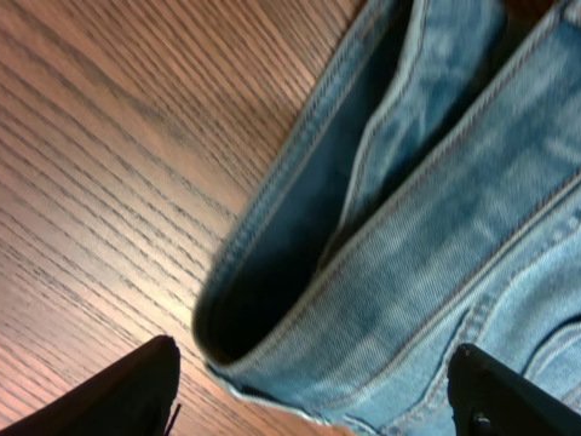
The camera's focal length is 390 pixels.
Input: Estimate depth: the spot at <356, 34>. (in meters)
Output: Approximately 0.135 m.
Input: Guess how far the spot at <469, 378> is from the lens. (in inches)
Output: Roughly 3.2 in from the viewpoint.
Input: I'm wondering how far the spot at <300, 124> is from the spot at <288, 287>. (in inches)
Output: Looks like 2.7 in.
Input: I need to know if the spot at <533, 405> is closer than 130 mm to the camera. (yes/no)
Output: yes
